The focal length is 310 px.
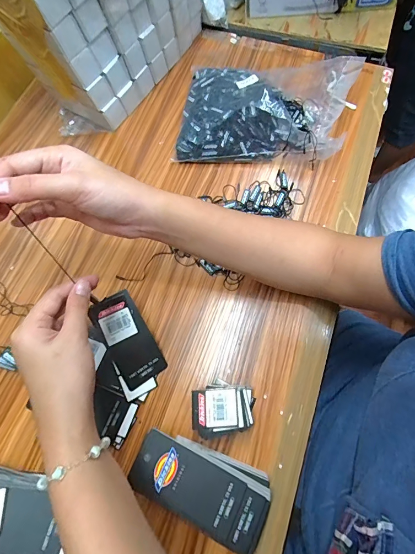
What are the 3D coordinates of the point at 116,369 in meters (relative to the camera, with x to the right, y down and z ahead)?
(-0.102, 0.103, 0.393)

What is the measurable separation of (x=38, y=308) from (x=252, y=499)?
0.267 m

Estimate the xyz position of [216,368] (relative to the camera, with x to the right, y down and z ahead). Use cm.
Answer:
(1.4, 10.9, 40.5)

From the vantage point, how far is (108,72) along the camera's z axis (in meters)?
0.437

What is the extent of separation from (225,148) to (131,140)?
169 millimetres

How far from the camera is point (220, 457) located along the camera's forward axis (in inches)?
14.62

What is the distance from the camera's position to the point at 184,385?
0.407 meters

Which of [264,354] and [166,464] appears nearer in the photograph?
[166,464]

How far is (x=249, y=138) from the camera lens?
17.59 inches

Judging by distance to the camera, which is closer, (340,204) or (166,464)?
(166,464)

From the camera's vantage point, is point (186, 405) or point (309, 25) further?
point (309, 25)

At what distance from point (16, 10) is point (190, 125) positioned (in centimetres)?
23.2

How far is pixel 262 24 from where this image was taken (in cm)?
51.5

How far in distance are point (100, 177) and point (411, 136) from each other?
47.21 inches

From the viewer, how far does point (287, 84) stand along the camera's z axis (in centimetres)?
45.5

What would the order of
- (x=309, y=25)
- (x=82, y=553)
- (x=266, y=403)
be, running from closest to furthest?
1. (x=82, y=553)
2. (x=266, y=403)
3. (x=309, y=25)

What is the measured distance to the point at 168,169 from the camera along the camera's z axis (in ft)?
1.564

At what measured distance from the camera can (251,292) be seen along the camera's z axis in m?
0.416

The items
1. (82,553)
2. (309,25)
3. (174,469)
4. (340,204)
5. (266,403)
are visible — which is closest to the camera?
(82,553)

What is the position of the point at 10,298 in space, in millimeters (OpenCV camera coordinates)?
(-259, 23, 456)

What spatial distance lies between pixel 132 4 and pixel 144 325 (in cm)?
43.2

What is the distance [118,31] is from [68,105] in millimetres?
152

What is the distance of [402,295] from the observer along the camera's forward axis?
26.4 cm
